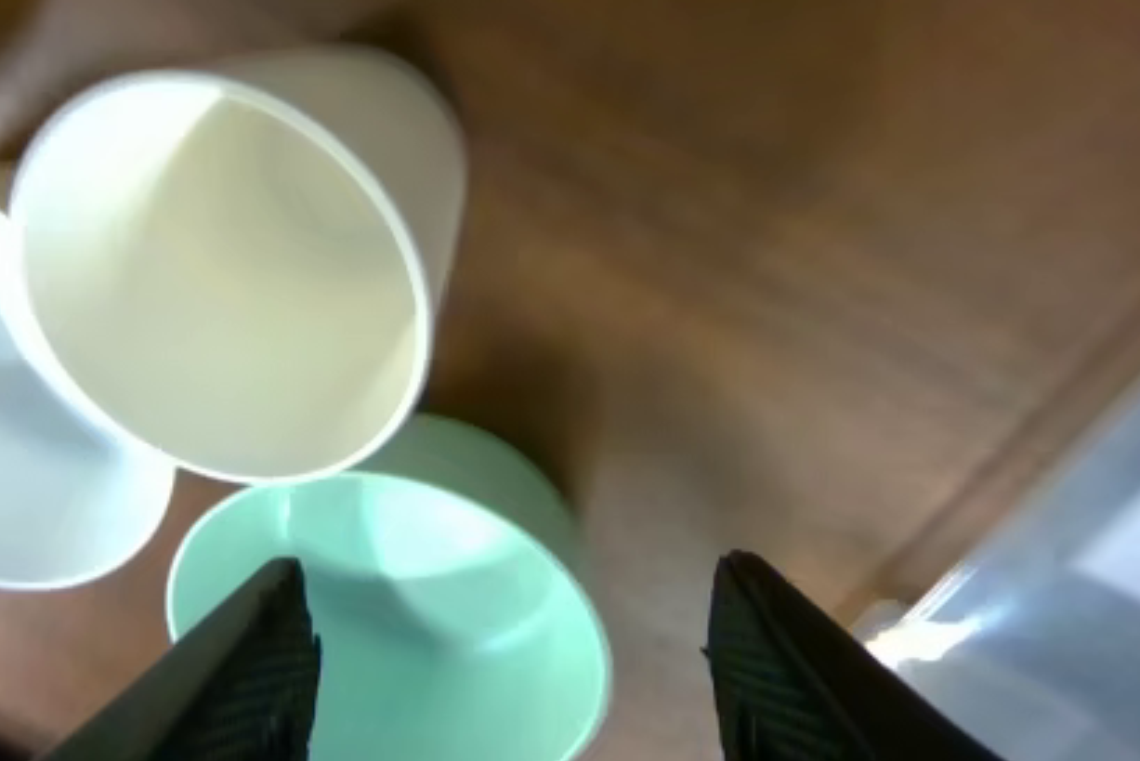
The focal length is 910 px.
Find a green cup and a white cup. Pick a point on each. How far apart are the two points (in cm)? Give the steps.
Green cup: at (466, 656), depth ~ 29.2 cm
White cup: at (235, 199), depth ~ 22.0 cm
Gap in the image plane ~ 15.0 cm
Depth gap = 29.2 - 22.0 = 7.2 cm
Distance = sqrt(gap in the image plane**2 + depth gap**2) = sqrt(15.0**2 + 7.2**2) = 16.6 cm
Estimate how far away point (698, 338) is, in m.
0.24
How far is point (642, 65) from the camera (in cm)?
21.0
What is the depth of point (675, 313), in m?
0.23
